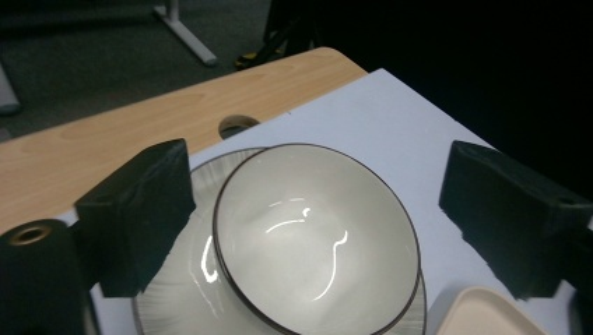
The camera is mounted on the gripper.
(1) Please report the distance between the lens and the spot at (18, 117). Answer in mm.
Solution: 1004mm
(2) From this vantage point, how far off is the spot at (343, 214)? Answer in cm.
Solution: 20.6cm
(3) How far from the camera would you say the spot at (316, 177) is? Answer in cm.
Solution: 20.3cm
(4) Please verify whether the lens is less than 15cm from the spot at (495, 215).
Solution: yep
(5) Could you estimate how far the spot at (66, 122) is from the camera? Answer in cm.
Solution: 103.9cm
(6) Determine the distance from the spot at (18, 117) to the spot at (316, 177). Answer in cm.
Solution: 124.6cm
